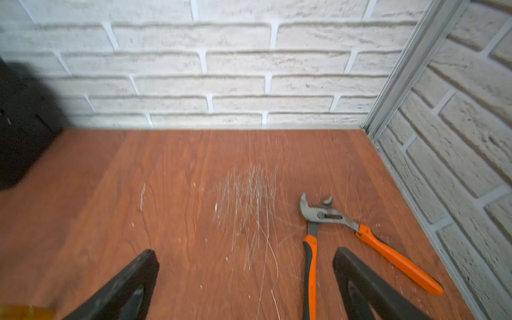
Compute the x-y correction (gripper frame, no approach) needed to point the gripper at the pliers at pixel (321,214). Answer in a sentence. To center the pliers at pixel (321,214) on the tool axis, the gripper moves 11.4cm to the right and 11.6cm down.
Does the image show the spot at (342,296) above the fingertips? No.
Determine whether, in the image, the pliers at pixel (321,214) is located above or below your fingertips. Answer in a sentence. In the image, the pliers at pixel (321,214) is above the fingertips.
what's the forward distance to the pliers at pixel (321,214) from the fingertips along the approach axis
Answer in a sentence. Along where the gripper points, the separation between its tips and the pliers at pixel (321,214) is 15.7cm.
